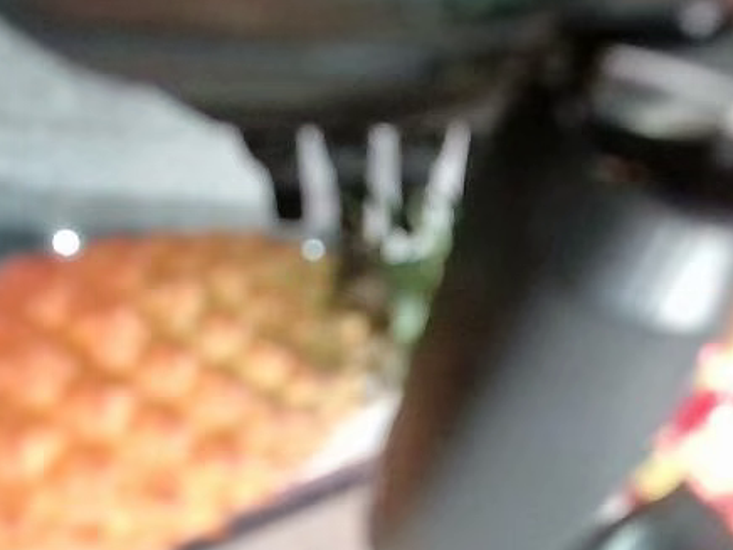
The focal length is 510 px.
please estimate depth for point (390, 177)
Answer: 5.3 in
Calculate the distance from point (131, 406) to point (483, 84).
Answer: 2.6 in
Quick one: depth of point (74, 426)?
Answer: 3.0 in
Has point (131, 406) got more than 1 in of space between it and the camera? Reply YES or NO.
Answer: YES
Estimate the camera's range to point (532, 480).
Answer: 2.6 in
which of point (483, 84) and point (300, 142) does the camera see from farther away
Answer: point (300, 142)
Estimate the true distance between point (300, 142) and point (532, 480).
Answer: 3.6 in
